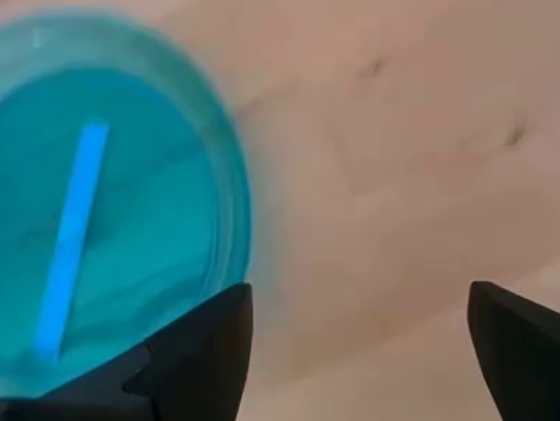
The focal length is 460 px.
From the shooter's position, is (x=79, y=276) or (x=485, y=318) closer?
(x=485, y=318)

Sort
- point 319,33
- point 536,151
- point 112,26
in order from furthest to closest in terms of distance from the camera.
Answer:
point 112,26 > point 319,33 > point 536,151

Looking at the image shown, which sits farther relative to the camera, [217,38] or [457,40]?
[217,38]

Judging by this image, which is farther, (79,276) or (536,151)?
(79,276)

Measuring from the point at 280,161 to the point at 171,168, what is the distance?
0.125 feet

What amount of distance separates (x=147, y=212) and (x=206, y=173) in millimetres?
25

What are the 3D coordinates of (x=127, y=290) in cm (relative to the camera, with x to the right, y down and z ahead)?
(-5.2, 2.8, 16.1)

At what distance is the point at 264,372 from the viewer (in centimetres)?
14.9

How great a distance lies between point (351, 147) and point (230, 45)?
5.6 centimetres

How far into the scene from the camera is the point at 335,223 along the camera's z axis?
0.147m

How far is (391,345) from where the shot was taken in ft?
0.456

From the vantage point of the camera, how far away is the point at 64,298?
16.7 centimetres

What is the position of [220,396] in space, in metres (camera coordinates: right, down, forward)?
(-0.011, 0.034, 0.082)

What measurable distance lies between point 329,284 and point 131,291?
68mm

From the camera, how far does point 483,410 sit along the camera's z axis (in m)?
0.130

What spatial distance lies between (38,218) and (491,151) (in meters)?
0.159

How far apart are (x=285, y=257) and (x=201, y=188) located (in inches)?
1.48

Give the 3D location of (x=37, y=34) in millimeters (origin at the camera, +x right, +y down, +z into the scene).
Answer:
(-91, -66, 181)

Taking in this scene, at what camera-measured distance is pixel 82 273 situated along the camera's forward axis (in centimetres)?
16.6

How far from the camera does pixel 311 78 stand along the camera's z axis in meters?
0.154

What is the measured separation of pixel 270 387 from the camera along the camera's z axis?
0.486 feet

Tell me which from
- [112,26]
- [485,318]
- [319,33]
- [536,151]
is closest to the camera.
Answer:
[485,318]

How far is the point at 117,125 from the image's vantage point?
168mm
